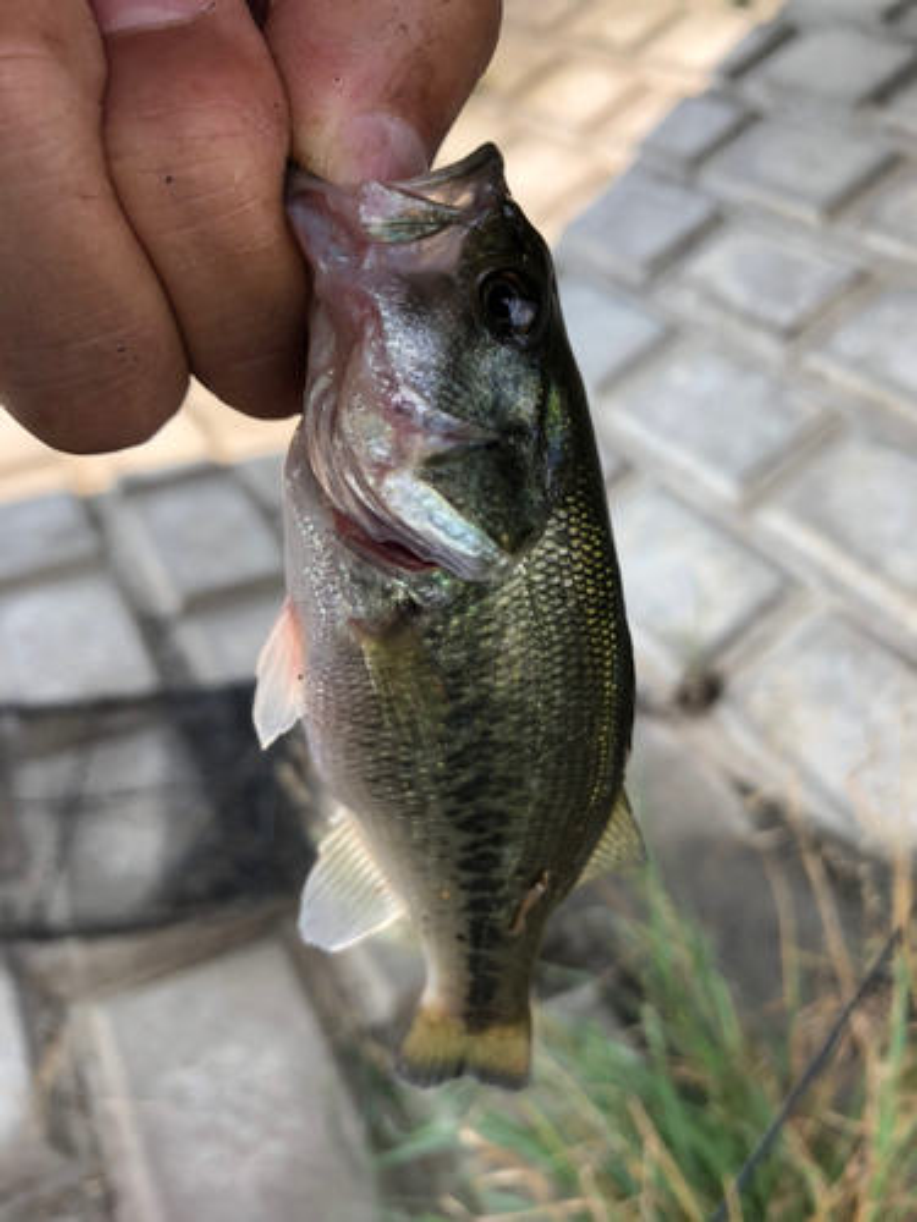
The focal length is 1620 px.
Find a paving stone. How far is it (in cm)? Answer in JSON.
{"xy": [710, 416], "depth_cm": 131.7}
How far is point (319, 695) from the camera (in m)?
0.615
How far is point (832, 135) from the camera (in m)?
1.492
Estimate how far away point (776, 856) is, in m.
1.038
